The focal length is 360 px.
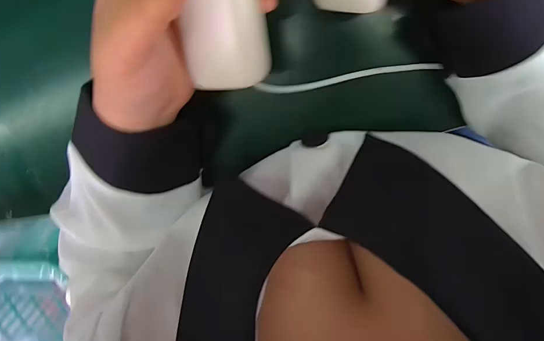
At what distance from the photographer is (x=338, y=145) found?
8.99 inches

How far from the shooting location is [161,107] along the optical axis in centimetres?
17.2

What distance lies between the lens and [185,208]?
0.807 feet

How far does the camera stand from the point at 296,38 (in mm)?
288

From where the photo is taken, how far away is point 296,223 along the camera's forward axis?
7.27 inches

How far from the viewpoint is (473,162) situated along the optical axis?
0.187m

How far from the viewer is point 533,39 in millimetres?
141

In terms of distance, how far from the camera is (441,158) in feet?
0.635

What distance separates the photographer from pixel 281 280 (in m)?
0.189
